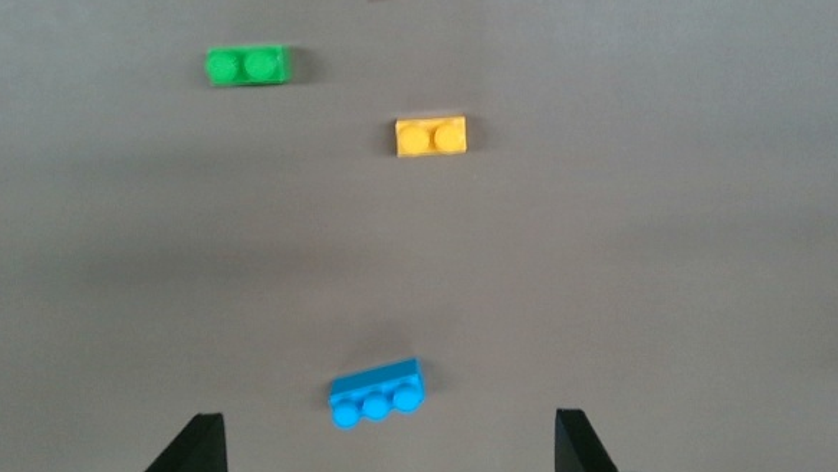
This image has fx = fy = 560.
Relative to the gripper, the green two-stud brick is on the left.
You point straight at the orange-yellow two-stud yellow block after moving zero centimetres right and ten centimetres up.
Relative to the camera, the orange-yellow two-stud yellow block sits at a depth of forty-nine centimetres.
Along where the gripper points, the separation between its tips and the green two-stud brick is thirty-two centimetres.
